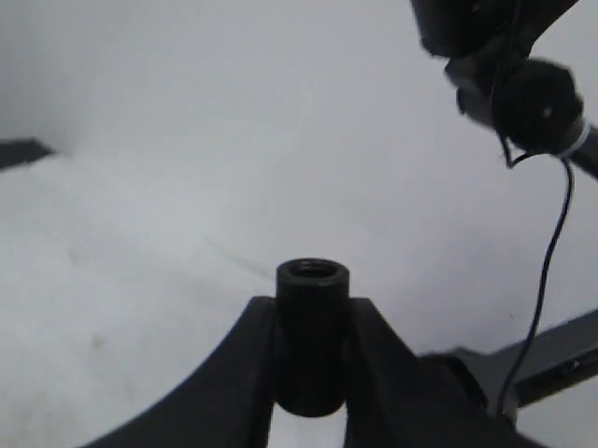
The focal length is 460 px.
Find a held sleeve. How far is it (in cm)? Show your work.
Position in the image: (313, 350)
Edge pixels: (313, 259), (313, 416)
Size in the image = 416 - 259 = 157 px
Physical size ≈ 3.6 cm
Depth = focal length × physical size / size in the image = 460 × 3.6 / 157 = 10.5 cm
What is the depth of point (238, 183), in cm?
72.0
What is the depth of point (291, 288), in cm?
10.3
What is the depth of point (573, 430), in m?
0.661
